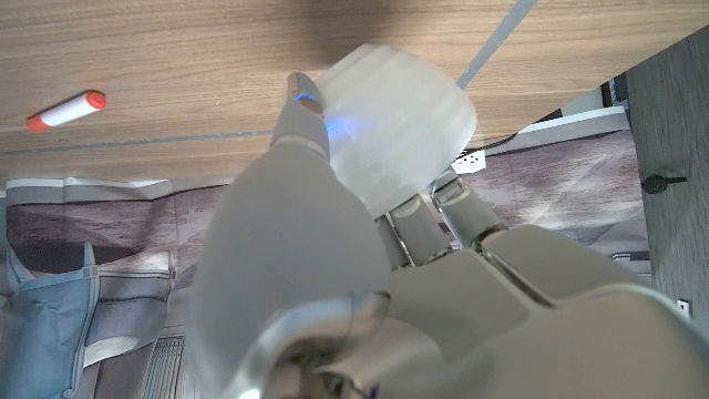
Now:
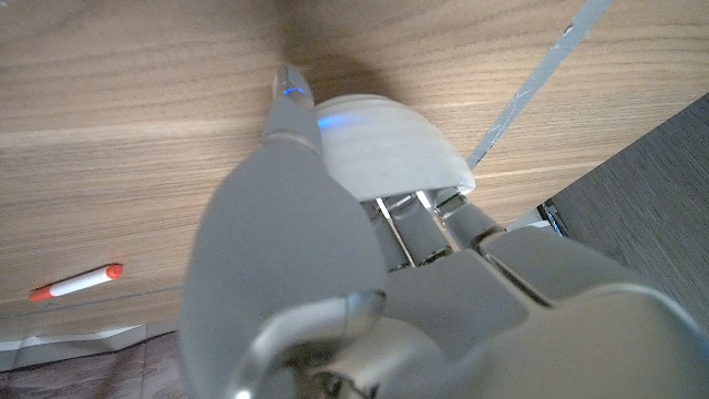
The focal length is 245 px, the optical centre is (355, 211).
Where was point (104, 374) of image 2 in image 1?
[144, 217]
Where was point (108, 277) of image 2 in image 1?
[92, 107]
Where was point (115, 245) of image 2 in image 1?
[78, 58]
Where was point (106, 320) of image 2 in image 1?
[130, 169]
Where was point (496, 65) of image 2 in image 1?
out of view
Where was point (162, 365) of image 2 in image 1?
[191, 216]
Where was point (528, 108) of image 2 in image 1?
out of view
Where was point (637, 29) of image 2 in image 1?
out of view
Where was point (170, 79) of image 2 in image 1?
out of view
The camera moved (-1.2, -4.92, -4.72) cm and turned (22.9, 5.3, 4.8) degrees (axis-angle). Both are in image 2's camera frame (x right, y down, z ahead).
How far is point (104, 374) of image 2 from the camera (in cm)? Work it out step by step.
In image 1: (144, 217)
Lens distortion: small, but non-square pixels can throw off triangulation
Estimated depth: about 59.2 cm
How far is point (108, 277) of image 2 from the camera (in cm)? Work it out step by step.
In image 1: (92, 107)
Lens distortion: small, but non-square pixels can throw off triangulation
Estimated depth: about 31.2 cm
